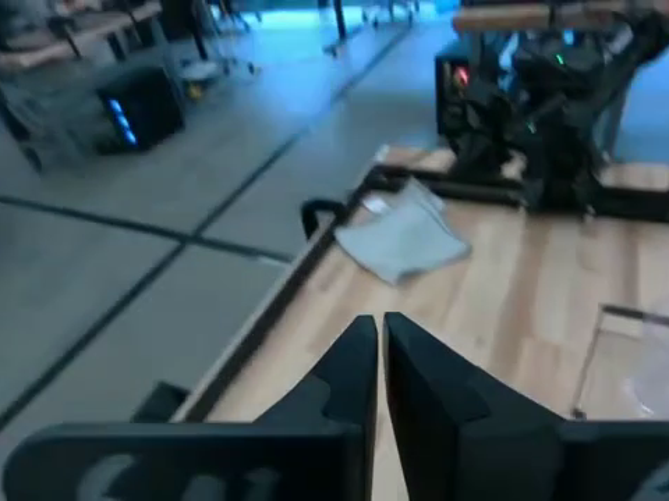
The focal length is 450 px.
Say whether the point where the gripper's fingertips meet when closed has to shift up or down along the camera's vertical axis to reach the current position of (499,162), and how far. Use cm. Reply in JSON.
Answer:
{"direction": "up", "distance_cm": 14.7}

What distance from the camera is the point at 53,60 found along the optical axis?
2.880 metres

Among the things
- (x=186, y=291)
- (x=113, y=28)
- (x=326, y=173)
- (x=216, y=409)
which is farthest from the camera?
(x=113, y=28)

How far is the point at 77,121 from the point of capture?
127.77 inches

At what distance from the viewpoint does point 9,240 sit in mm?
2677

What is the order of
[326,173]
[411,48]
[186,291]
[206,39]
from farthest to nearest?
[206,39]
[411,48]
[326,173]
[186,291]

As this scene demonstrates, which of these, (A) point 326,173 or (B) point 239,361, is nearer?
(B) point 239,361

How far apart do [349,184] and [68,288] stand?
1535mm

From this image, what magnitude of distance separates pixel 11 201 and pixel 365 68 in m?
2.852

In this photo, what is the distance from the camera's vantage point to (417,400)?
75mm

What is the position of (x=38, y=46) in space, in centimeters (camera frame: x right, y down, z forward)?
(-183.0, -126.1, 277.5)

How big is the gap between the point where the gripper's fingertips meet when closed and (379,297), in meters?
0.615

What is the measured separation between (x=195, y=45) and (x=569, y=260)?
4.760 metres

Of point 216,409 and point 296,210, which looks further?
point 296,210

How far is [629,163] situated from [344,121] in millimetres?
2426

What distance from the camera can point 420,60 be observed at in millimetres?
3766

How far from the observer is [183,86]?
3.604 meters

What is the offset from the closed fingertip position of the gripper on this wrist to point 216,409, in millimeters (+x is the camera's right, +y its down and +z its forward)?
(-170, 196, 498)

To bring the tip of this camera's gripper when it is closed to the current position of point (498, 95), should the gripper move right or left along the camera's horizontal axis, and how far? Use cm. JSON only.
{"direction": "right", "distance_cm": 21.5}

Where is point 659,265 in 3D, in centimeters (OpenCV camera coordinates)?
(48.6, 2.2, 66.8)

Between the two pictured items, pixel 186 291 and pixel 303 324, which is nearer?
pixel 303 324

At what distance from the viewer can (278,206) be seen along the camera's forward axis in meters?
2.466

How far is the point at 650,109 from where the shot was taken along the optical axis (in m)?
2.500

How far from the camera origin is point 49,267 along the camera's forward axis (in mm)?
2390

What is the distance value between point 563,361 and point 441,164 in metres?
0.501

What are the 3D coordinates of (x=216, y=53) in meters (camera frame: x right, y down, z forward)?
(-1.208, -2.021, 4.631)

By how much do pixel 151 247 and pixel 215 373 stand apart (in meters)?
1.918
